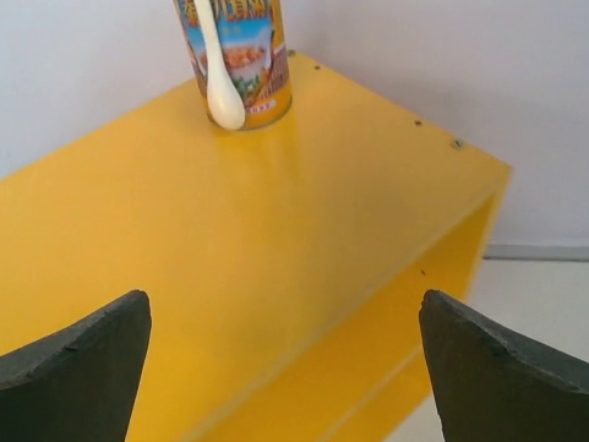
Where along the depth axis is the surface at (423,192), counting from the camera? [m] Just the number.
0.29
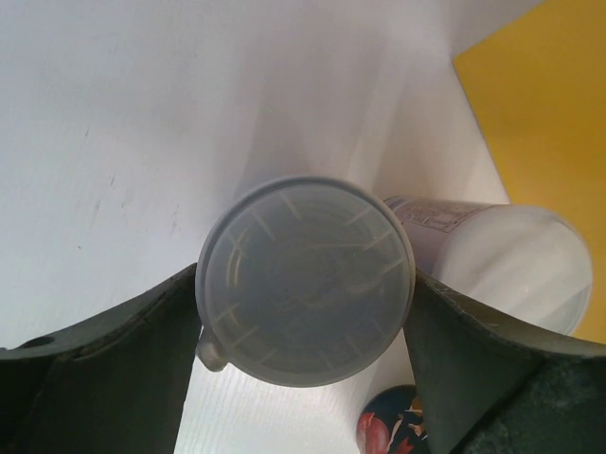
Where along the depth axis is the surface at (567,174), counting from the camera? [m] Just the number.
0.20
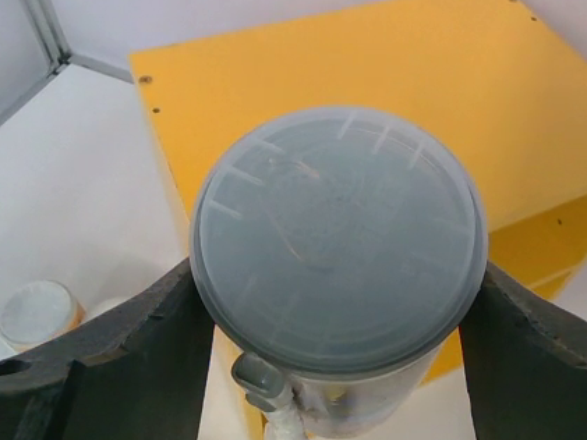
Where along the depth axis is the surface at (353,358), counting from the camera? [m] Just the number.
0.11
